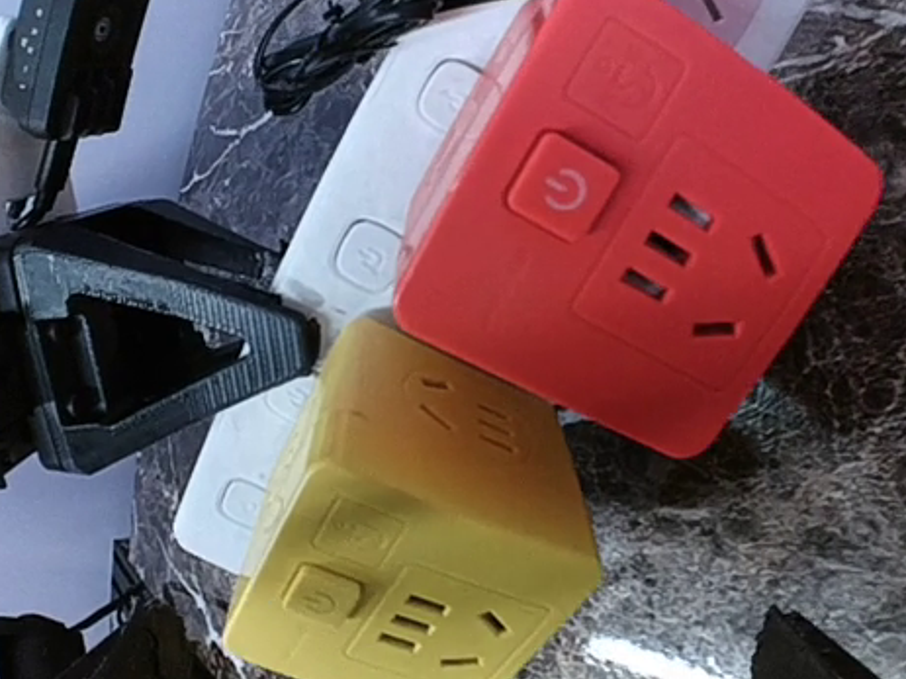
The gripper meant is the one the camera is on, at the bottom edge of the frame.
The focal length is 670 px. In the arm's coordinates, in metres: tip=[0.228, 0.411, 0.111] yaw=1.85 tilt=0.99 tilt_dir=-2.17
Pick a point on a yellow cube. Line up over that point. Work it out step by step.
Yellow cube: at (415, 523)
Where the gripper would land: (749, 578)
Gap right in the image ≈ -0.011 m
Gap up in the image ≈ 0.022 m
Image right, in the arm's axes = (cos(yaw), sin(yaw)) = (cos(1.85), sin(1.85)) = (-0.276, 0.961)
Image up, in the arm's axes = (-sin(yaw), cos(yaw)) = (-0.961, -0.276)
Move = gap right × image right + gap up × image up = -0.011 × (-0.276, 0.961) + 0.022 × (-0.961, -0.276) = (-0.018, -0.017) m
New position = tip + move = (0.228, 0.411) + (-0.018, -0.017) = (0.210, 0.394) m
Length of the move = √((-0.018)² + (-0.017)²) = 0.025 m
Lined up to begin with (within 0.02 m)? 0.025 ≥ 0.02, so no
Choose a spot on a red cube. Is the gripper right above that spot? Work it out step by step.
Red cube: at (640, 280)
Where the gripper would land: (749, 578)
Gap right in the image ≈ 0.024 m (as if seen from straight overhead; perspective puts the point's pixel left of the landing spot)
Gap up in the image ≈ 0.058 m
Image right, in the arm's axes = (cos(yaw), sin(yaw)) = (cos(1.85), sin(1.85)) = (-0.276, 0.961)
Image up, in the arm's axes = (-sin(yaw), cos(yaw)) = (-0.961, -0.276)
Move = gap right × image right + gap up × image up = 0.024 × (-0.276, 0.961) + 0.058 × (-0.961, -0.276) = (-0.062, 0.007) m
New position = tip + move = (0.228, 0.411) + (-0.062, 0.007) = (0.166, 0.418) m
Length of the move = √((-0.062)² + 0.007²) = 0.062 m
Lined up (within 0.02 m)? 0.062 ≥ 0.02, so no
